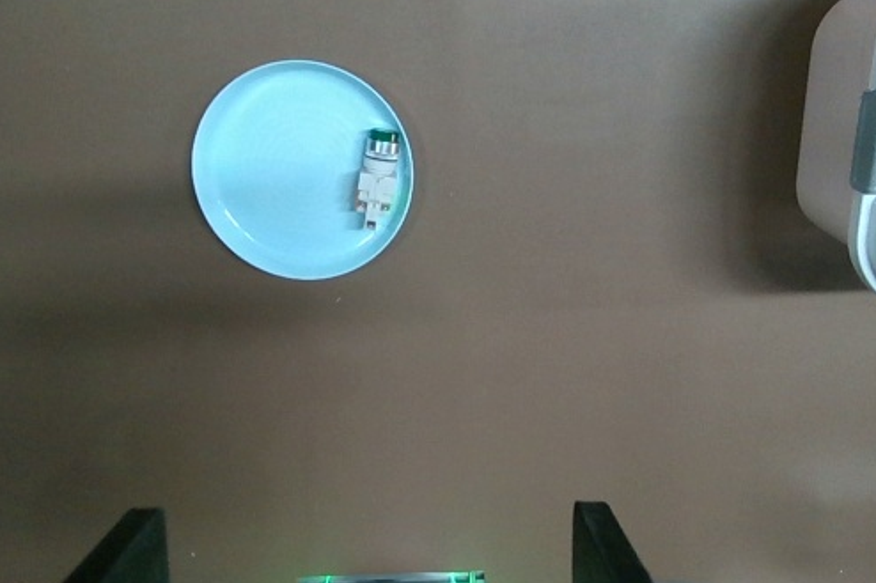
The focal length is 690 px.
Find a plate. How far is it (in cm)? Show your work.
Pixel: (279, 139)
Opposite edges: (192, 170), (412, 170)
Apparent size = 412 - 192 = 220 px
Actual size ~ 18.5 cm
Distance = focal length * actual size / apparent size = 690 * 18.5 / 220 = 58.0 cm
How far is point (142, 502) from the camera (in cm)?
69.7
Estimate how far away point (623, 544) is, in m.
0.130
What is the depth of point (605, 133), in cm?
57.4
